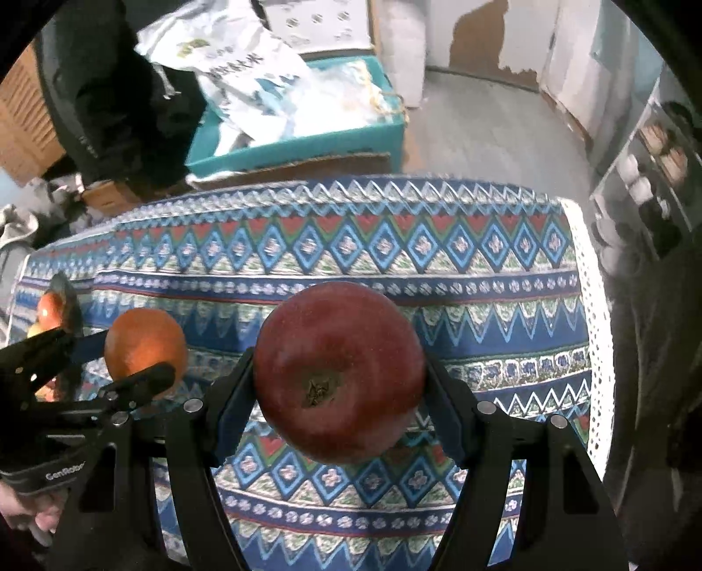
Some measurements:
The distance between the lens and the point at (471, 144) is 79.6 centimetres.
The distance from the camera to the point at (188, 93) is 36.7 centimetres.
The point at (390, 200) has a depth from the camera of 24.9 centimetres.
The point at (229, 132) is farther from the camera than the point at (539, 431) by 36.2 centimetres.
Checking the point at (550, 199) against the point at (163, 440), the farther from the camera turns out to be the point at (550, 199).
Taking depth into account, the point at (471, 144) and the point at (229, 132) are 80.4 centimetres apart.
